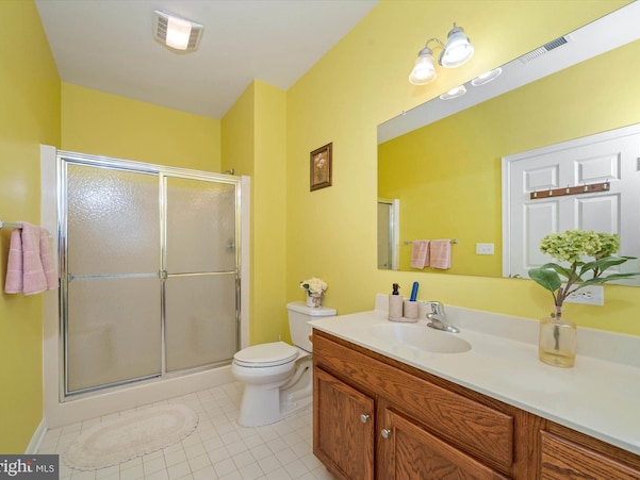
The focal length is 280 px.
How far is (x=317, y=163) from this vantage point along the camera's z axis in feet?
7.06

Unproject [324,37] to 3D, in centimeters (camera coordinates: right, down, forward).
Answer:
(3, -142, 199)

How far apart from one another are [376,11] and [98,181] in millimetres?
2187

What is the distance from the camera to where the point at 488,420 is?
0.71 metres

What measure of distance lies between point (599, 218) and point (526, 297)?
0.35 metres

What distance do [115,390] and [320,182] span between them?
211 centimetres

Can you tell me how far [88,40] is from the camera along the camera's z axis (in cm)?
205

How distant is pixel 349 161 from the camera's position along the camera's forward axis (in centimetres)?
188

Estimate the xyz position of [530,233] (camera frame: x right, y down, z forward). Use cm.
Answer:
(79, -2, 106)

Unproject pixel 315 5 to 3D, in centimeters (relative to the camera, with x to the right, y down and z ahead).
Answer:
(-3, -142, 172)

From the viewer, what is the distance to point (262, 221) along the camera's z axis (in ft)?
8.16

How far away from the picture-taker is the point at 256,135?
2466mm

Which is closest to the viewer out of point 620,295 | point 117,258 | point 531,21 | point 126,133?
point 620,295

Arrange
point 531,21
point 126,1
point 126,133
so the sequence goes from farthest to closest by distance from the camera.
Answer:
point 126,133 → point 126,1 → point 531,21

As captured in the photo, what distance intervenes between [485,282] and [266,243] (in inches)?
69.4

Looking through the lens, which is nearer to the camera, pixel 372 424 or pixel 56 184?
pixel 372 424

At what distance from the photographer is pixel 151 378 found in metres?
2.19

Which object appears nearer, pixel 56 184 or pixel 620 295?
pixel 620 295

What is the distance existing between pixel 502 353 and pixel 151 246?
7.69 feet

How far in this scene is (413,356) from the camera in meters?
0.92

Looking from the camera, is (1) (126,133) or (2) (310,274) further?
(1) (126,133)

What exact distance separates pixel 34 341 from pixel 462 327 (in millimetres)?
2339

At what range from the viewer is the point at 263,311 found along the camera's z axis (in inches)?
96.2
